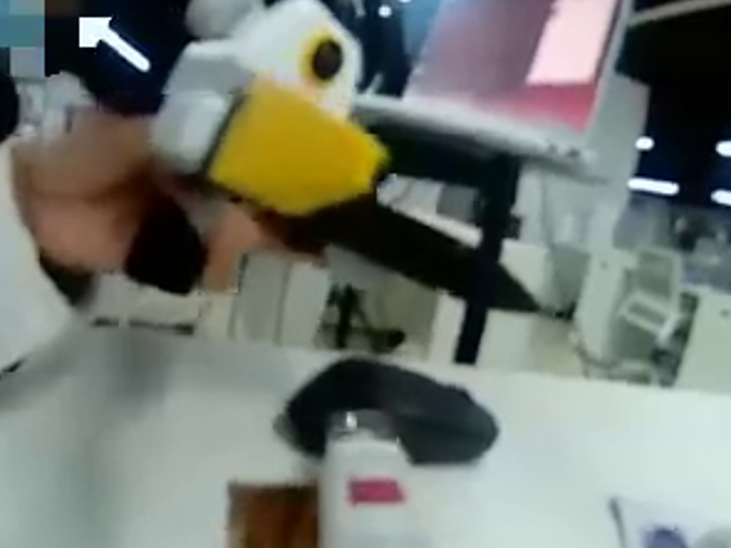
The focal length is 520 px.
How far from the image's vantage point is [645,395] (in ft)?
1.295

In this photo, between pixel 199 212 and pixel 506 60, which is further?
pixel 506 60

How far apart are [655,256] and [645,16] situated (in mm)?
1921

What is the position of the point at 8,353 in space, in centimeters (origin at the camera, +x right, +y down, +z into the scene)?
(-15.3, 2.7, 18.2)

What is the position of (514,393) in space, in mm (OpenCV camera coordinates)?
(103, 81, 342)

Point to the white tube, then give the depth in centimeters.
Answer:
[377, 546], 10.4 centimeters

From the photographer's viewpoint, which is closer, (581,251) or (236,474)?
(236,474)

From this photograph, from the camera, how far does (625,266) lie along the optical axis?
3.275 m

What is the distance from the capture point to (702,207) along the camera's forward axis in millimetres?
4256

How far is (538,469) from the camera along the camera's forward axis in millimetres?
236

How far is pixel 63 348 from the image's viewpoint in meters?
0.280

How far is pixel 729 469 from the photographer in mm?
264

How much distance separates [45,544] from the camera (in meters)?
0.125

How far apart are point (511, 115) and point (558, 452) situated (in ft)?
1.269

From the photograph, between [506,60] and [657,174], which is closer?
[506,60]

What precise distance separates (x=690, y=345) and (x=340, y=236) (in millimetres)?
2973

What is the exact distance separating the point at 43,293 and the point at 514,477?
9.05 inches

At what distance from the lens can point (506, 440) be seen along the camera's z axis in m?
0.264
